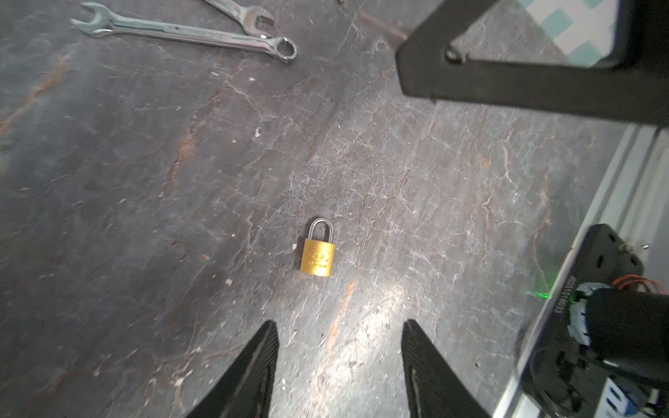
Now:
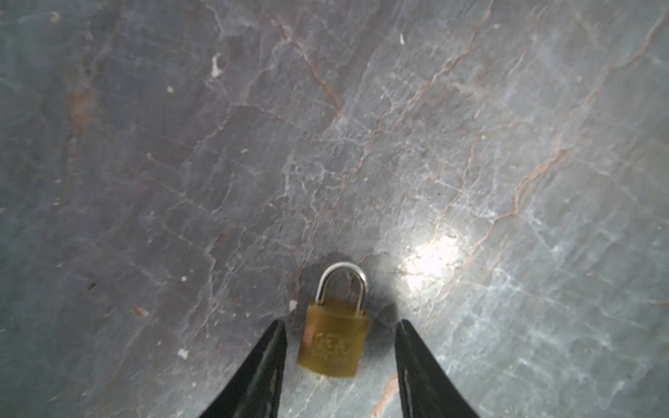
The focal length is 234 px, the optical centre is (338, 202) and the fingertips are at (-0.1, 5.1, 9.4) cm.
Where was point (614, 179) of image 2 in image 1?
[430, 181]
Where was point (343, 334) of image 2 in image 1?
[323, 249]
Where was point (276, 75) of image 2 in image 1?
[286, 137]
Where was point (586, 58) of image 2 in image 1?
[410, 136]
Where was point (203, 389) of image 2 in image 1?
[240, 305]
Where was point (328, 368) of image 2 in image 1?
[316, 272]
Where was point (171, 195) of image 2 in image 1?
[230, 190]
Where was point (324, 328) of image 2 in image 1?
[314, 247]
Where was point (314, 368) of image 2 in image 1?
[309, 273]
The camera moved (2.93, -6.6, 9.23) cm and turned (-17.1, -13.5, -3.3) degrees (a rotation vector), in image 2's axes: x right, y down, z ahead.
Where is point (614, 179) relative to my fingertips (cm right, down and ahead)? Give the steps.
Same point in image 1: (430, 181)
Lens distortion: small
Corrected for the turn = (430, 181) rotated by (17.1, 13.5, 3.3) degrees = (517, 106)
Parallax in x = 517 − 614 = -97 px
Pixels from centre = 517 − 338 = 179 px
Depth = (focal length × move right − pixels from centre × move ahead) ÷ parallax = (234 × 2.93 − 179 × 9.23) ÷ (-97) = (685.62 − 1652.17) ÷ (-97) = -966.55 ÷ (-97) = 10.0 cm
Right of the camera = (x − centre x) × depth ÷ focal length = (614 − 338) × 10.0 ÷ 234 = 11.8 cm
Down from the camera = (y − centre y) × depth ÷ focal length = (179 − 202) × 10.0 ÷ 234 = -1.0 cm
From the fingertips = (right, down, depth) − fingertips = (11.8, -1.0, 10.0) − (-0.1, 5.1, 9.4) = (11.9, -6.1, 0.6) cm
Between the fingers? no
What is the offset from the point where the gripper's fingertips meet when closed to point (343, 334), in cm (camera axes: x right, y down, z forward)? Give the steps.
Same point in image 1: (323, 249)
Lens distortion: small
Corrected for the turn = (323, 249) rotated by (17.1, 13.5, 3.3) degrees = (378, 179)
Parallax in y = 179 − 334 = -155 px
Pixels from centre = 179 − 202 = -23 px
Depth = (focal length × move down − pixels from centre × move ahead) ÷ parallax = (234 × (-6.6) − (-23) × 9.23) ÷ (-155) = (-1544.4 − (-212.29)) ÷ (-155) = -1332.11 ÷ (-155) = 8.6 cm
Right of the camera ≈ 0.2 cm
Down from the camera ≈ 4.6 cm
From the fingertips = (right, down, depth) − fingertips = (0.2, 4.6, 8.6) − (-0.1, 5.1, 9.4) = (0.3, -0.5, -0.8) cm
Between the fingers? yes
